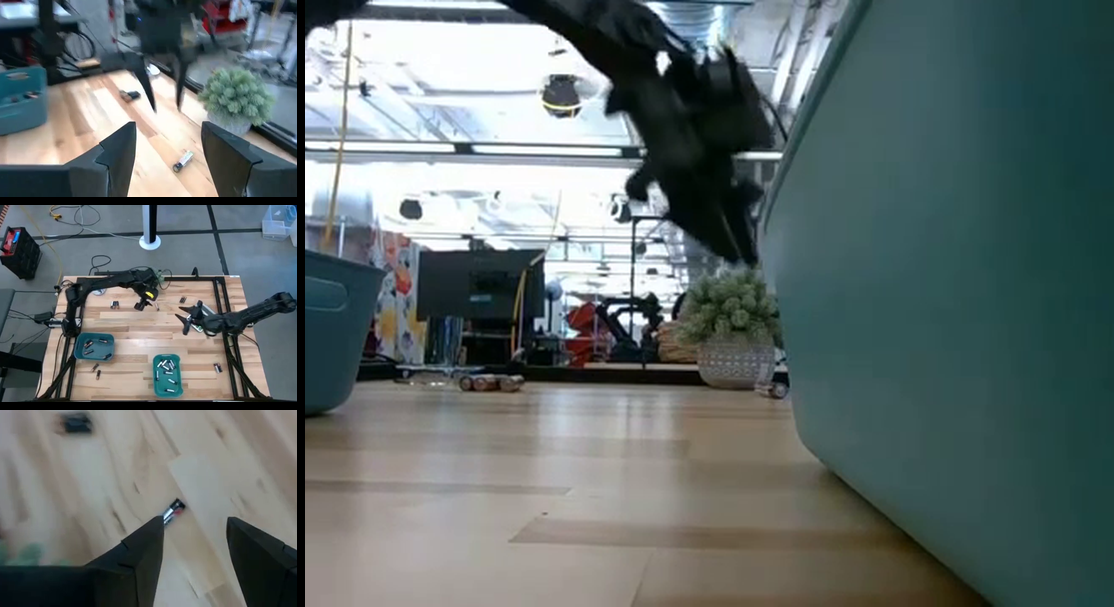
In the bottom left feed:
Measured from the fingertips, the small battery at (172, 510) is 5.1 in away.
